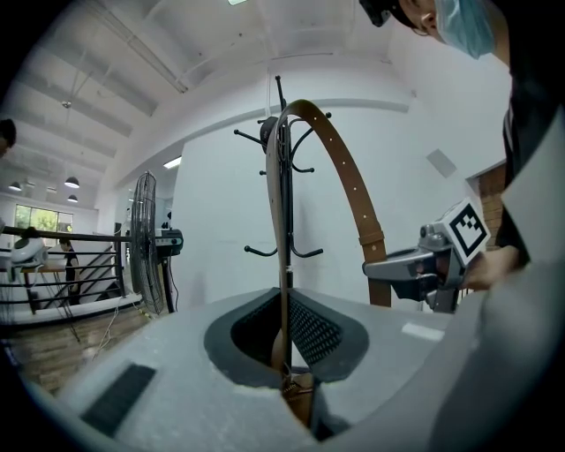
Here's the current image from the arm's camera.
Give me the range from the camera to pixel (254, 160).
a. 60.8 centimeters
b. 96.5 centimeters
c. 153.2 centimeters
b.
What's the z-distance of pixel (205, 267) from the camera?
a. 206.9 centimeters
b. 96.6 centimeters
b.
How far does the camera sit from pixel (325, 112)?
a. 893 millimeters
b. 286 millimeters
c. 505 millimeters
a.
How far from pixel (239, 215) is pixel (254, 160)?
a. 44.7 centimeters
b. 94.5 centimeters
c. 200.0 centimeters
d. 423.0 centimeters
a.
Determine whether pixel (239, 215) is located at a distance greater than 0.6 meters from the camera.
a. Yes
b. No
a.
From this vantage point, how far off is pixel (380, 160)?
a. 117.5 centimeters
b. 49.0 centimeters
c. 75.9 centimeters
c.
